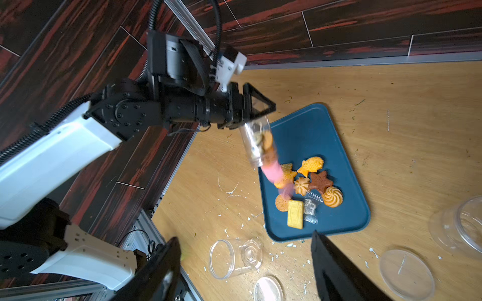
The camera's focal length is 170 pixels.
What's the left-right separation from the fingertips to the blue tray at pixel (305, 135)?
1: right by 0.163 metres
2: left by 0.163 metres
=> 1
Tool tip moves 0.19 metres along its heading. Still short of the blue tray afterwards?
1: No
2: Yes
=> 2
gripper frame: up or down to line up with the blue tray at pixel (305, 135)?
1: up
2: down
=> 2
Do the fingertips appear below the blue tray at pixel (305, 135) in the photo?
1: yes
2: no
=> 1
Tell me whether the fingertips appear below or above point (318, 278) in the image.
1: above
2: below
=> 1
